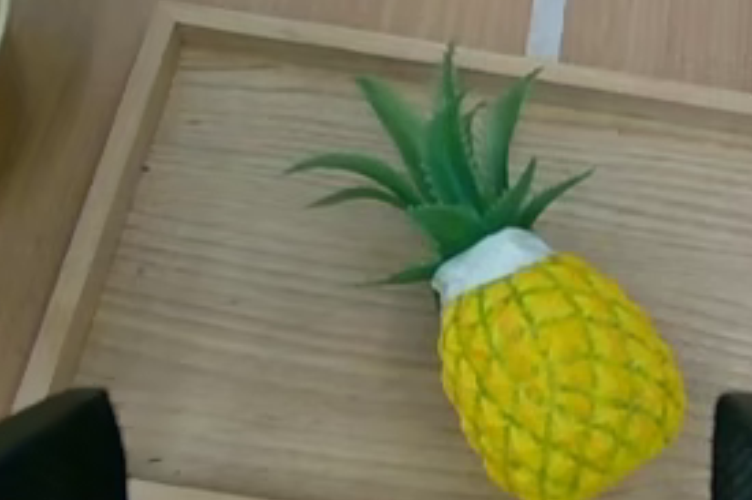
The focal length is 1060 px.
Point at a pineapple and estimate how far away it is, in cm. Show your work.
Location: (559, 372)
Opposite edges: (390, 88), (636, 466)
Size in pixels = √((636 − 390)² + (466 − 88)²) = 451 px
Actual size ≈ 12.2 cm
Depth = focal length × actual size / size in pixels = 1060 × 12.2 / 451 = 28.7 cm
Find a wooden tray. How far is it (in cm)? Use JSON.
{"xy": [277, 394], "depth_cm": 31.4}
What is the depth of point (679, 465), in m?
0.314
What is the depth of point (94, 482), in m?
0.109
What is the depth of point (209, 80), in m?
0.358
